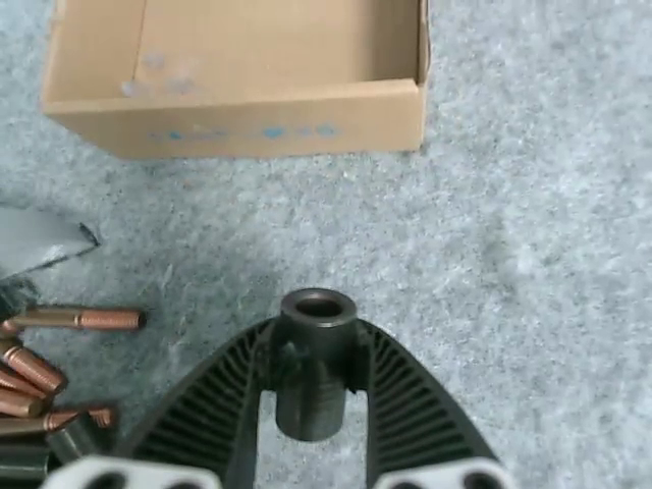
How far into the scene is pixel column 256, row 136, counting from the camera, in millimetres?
197
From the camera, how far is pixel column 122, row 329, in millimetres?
211
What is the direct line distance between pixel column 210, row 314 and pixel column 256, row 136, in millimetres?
82
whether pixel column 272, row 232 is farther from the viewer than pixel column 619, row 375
Yes
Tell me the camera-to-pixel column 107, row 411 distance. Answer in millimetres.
201
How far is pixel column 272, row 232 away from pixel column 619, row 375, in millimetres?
151
